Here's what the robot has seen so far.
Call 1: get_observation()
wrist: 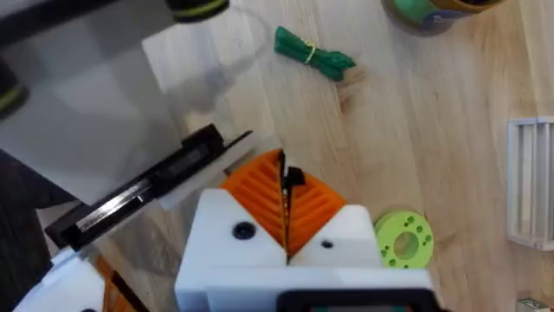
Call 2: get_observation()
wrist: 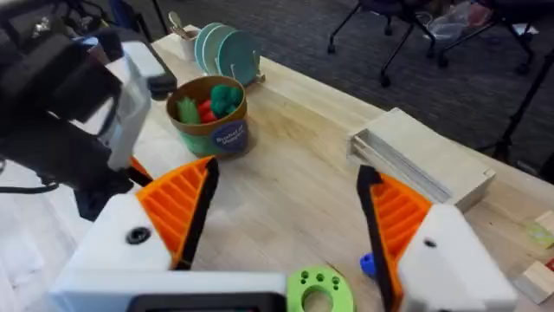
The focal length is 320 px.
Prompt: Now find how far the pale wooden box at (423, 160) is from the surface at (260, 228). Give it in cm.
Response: 25.7cm.

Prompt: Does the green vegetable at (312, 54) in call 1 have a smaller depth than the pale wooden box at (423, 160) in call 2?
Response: Yes.

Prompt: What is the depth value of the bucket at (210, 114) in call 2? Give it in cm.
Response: 57.4cm.

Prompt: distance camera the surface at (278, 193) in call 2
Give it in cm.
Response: 51.0cm.

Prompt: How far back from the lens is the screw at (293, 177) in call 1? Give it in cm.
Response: 18.4cm.

